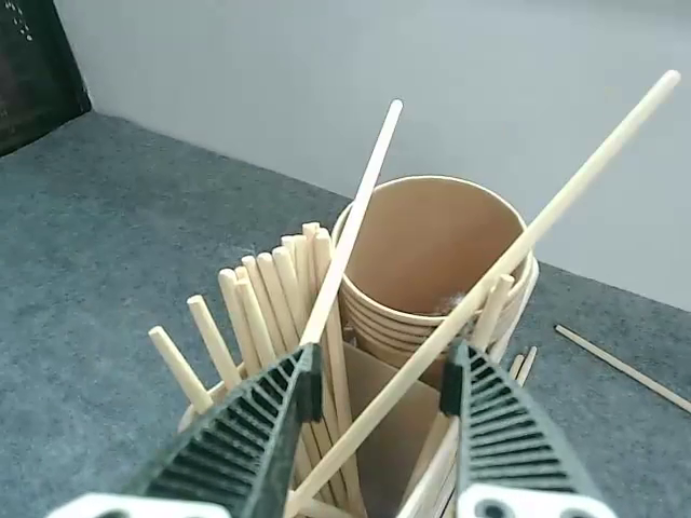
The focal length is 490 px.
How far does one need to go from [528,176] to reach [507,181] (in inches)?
0.71

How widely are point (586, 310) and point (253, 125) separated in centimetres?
37.2

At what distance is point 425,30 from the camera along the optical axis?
1.211 ft

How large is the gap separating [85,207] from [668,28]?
0.511 meters

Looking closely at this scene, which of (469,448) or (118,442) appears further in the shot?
(118,442)

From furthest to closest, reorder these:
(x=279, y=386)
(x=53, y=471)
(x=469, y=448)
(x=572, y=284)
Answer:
(x=572, y=284) > (x=53, y=471) > (x=279, y=386) > (x=469, y=448)

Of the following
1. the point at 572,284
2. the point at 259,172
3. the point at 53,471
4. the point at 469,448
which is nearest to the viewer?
the point at 469,448

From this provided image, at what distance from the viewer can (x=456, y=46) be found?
366 millimetres

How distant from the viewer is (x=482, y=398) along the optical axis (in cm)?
9.9

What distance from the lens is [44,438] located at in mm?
314

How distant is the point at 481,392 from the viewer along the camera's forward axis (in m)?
0.101

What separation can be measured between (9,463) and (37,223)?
25.3 cm

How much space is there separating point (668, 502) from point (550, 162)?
0.246 meters

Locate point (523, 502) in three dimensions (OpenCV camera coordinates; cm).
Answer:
(2.4, 3.6, 7.2)

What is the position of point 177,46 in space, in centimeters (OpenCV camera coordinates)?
(-18.7, -21.9, 50.4)

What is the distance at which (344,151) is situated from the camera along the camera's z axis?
0.480m

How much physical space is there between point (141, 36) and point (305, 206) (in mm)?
256

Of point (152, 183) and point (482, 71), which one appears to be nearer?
point (482, 71)

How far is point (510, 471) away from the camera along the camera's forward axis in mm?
81

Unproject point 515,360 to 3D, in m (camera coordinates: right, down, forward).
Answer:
(0.118, 0.077, 0.368)

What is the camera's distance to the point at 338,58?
0.422m

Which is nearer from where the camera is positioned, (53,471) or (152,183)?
(53,471)

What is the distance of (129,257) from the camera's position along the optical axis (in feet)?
1.439
